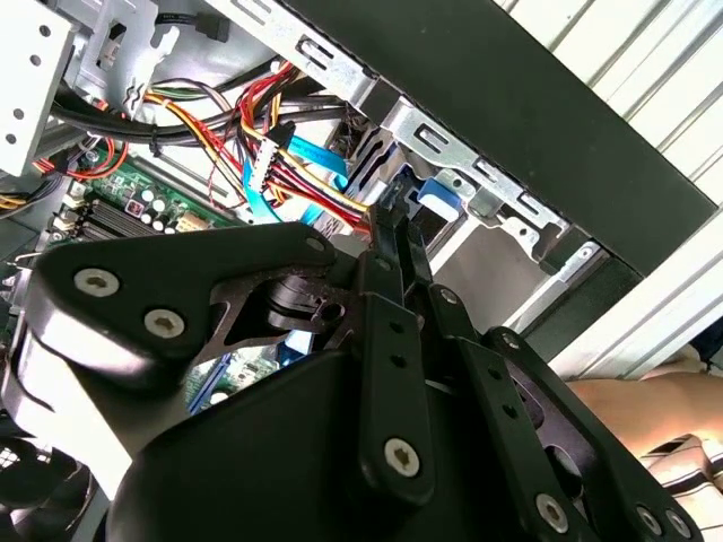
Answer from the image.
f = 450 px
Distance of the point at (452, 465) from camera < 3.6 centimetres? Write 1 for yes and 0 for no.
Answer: 0
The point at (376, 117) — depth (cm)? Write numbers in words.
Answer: fifteen centimetres
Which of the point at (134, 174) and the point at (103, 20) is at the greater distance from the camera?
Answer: the point at (134, 174)
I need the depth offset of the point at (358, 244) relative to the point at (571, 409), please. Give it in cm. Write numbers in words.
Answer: three centimetres
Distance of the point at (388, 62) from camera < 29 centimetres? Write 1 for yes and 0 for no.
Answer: 1
